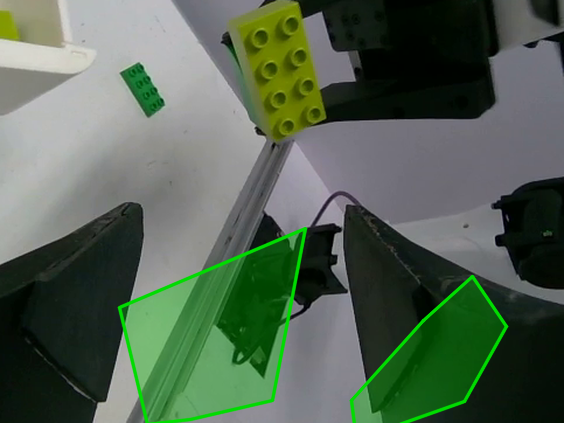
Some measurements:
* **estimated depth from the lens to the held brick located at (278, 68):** 8.8 inches
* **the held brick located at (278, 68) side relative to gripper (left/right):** Right
